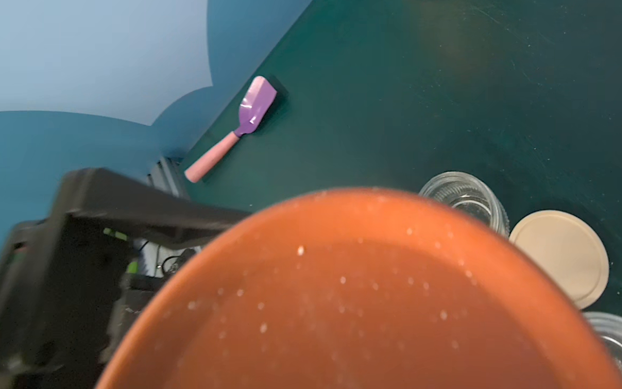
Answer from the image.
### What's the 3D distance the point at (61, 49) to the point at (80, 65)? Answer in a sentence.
Taking depth into account, the point at (61, 49) and the point at (80, 65) are 3.2cm apart.

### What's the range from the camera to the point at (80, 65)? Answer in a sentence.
The depth at the point at (80, 65) is 57.4cm.

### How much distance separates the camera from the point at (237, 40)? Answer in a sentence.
The point at (237, 40) has a depth from the camera of 64.4cm.

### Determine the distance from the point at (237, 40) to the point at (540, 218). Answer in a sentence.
The estimated distance from the point at (540, 218) to the point at (237, 40) is 55.6cm.

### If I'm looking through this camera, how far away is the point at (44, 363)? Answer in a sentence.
Relative to the camera, the point at (44, 363) sits at a depth of 15.6cm.

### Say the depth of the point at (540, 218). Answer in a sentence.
The camera sees the point at (540, 218) at a depth of 32.3cm.

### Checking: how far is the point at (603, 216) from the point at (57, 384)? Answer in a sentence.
distance from the point at (603, 216) to the point at (57, 384) is roughly 39.1cm

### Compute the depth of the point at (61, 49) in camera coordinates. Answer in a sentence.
The camera's distance to the point at (61, 49) comes out to 54.8cm.

